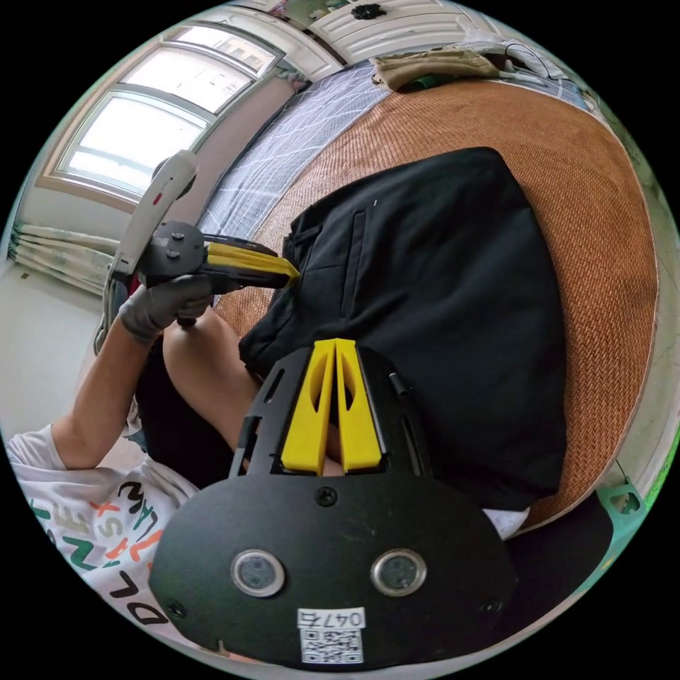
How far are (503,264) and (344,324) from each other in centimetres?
14.6

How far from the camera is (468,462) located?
4.15 inches

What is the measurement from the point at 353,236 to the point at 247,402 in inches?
8.63

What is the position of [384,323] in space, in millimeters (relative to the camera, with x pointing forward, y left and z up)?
(164, -37, 17)

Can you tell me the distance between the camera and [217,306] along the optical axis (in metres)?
0.413

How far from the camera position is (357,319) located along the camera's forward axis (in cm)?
17.4

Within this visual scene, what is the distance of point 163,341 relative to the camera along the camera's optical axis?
0.736ft

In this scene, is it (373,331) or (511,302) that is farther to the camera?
(373,331)

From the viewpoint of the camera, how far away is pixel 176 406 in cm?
21.3

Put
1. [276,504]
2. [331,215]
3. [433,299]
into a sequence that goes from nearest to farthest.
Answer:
[276,504], [433,299], [331,215]

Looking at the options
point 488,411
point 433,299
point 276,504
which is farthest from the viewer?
point 433,299

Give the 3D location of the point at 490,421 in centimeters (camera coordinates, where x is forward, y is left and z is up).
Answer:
(10.4, -10.0, -5.1)

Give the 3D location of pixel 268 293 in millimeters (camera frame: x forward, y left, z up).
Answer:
(298, 115, 80)

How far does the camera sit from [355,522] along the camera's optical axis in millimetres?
38

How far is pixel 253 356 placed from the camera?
225mm

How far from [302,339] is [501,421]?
0.615 feet

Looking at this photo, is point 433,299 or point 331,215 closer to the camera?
point 433,299

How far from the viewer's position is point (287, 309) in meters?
0.228

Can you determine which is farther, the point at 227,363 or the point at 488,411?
the point at 227,363

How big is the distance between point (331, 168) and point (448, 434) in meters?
0.453

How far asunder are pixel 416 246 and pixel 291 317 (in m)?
0.148

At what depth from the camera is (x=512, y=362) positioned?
0.104m

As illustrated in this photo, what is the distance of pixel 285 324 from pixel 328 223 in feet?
0.437
